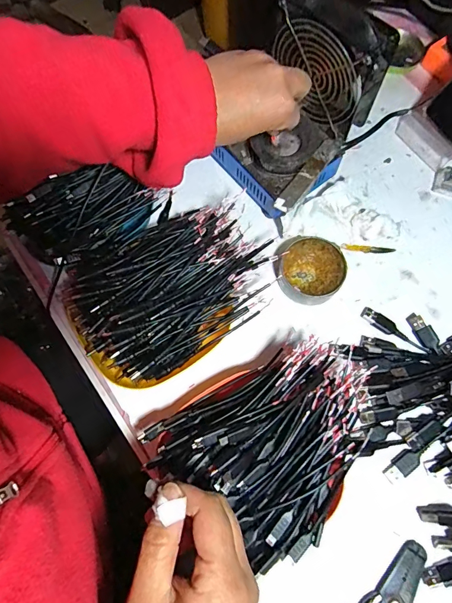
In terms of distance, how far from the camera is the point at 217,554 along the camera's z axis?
8.53 inches

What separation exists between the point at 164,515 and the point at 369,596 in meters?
0.21

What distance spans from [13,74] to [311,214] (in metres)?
0.28

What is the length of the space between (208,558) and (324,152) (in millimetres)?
367

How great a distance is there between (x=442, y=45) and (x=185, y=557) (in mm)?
595

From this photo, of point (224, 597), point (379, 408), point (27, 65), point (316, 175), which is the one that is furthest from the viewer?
point (316, 175)

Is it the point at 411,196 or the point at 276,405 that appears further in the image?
the point at 411,196

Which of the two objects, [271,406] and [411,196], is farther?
[411,196]

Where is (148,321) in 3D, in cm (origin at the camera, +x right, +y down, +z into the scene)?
(-6.7, 1.8, 34.5)

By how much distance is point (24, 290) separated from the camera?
0.74 meters

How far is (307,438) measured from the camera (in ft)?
1.04

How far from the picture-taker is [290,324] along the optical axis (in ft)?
1.31

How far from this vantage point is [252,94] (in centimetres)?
30.5

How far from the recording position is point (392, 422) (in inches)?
14.36

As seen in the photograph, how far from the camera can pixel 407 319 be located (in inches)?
15.65

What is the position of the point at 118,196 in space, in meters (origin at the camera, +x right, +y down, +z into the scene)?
(-0.108, -0.106, 0.402)

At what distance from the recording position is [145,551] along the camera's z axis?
220 millimetres

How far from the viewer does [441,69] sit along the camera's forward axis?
0.48 metres

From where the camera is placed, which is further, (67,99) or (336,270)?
(336,270)

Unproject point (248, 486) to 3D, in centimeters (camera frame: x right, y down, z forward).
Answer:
(1.7, 14.0, 30.3)

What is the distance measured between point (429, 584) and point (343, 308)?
24.0 cm

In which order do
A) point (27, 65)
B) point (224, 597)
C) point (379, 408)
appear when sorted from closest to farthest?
1. point (224, 597)
2. point (27, 65)
3. point (379, 408)

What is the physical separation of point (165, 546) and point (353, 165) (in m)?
0.42
